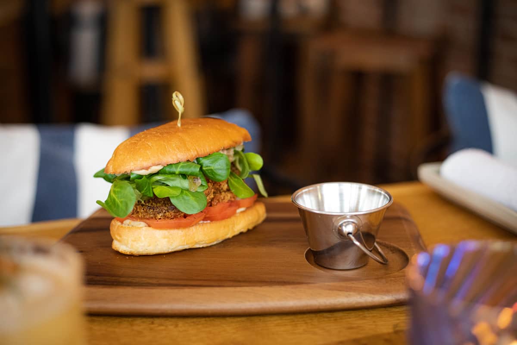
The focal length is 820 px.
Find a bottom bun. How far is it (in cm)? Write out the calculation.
Position in the image: (182, 234)
Edges: (111, 245), (264, 217)
Apparent span = sqrt((264 - 111)**2 + (245 - 217)**2) = 156 px
True span ~ 11.6 cm
Distance = focal length * true span / apparent span = 820 * 11.6 / 156 = 61.0 cm
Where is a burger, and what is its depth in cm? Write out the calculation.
Position in the image: (182, 187)
Edges: (108, 210), (261, 161)
Apparent span = sqrt((261 - 108)**2 + (210 - 161)**2) = 161 px
True span ~ 12.3 cm
Distance = focal length * true span / apparent span = 820 * 12.3 / 161 = 62.6 cm
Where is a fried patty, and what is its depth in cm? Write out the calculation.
Position in the image: (171, 210)
Edges: (129, 214), (230, 191)
Apparent span = sqrt((230 - 129)**2 + (214 - 191)**2) = 104 px
True span ~ 8.0 cm
Distance = focal length * true span / apparent span = 820 * 8.0 / 104 = 63.1 cm
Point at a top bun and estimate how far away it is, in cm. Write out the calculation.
Position in the image: (175, 144)
Edges: (106, 165), (244, 129)
Apparent span = sqrt((244 - 106)**2 + (165 - 129)**2) = 143 px
True span ~ 11.0 cm
Distance = focal length * true span / apparent span = 820 * 11.0 / 143 = 63.1 cm
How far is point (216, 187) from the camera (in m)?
0.657
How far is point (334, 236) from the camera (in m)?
0.546
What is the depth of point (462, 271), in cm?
41.7
